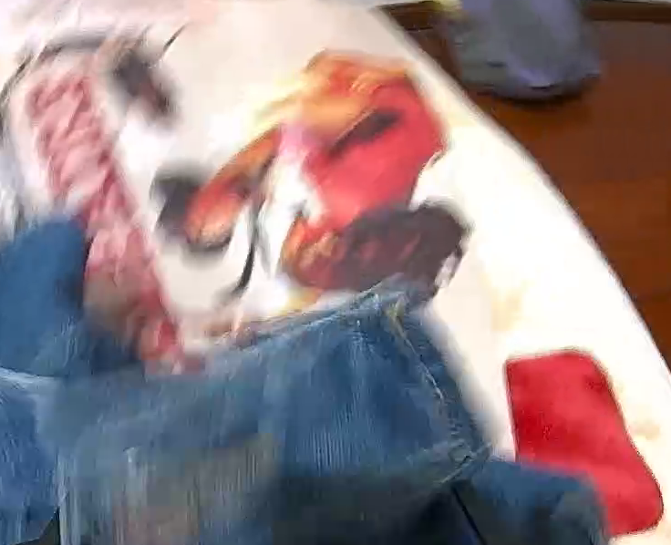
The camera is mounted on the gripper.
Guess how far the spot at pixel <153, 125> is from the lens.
11.1 inches
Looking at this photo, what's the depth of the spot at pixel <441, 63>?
45.5 inches
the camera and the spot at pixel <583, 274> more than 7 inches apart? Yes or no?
Yes
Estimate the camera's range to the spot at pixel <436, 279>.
10.0 inches
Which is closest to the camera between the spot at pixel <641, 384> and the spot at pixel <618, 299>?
The spot at pixel <641, 384>
